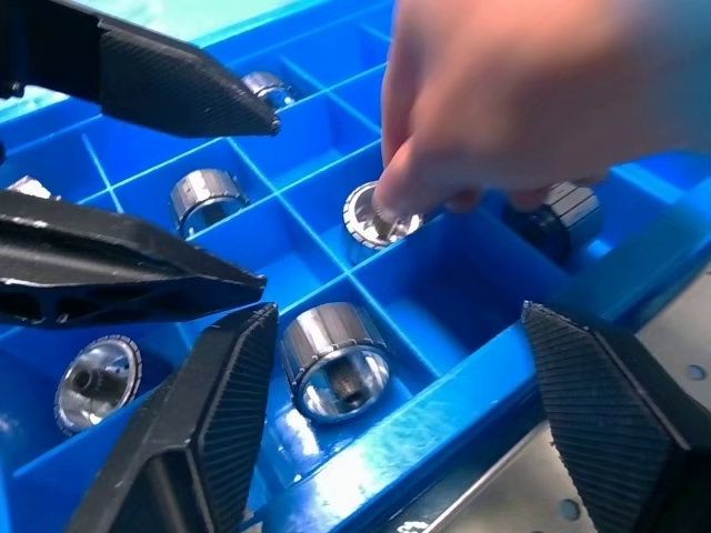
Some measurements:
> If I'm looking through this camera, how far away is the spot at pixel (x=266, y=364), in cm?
9.4 cm or so.
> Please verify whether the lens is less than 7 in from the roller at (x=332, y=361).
yes
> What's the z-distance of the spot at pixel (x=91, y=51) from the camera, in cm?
Around 11.8 cm.
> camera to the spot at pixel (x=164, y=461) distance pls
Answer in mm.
The spot at pixel (x=164, y=461) sits about 59 mm away.
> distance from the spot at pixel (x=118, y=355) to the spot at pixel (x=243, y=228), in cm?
The distance is about 6.6 cm.
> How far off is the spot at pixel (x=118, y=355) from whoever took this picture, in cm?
It's roughly 14.5 cm from the lens.
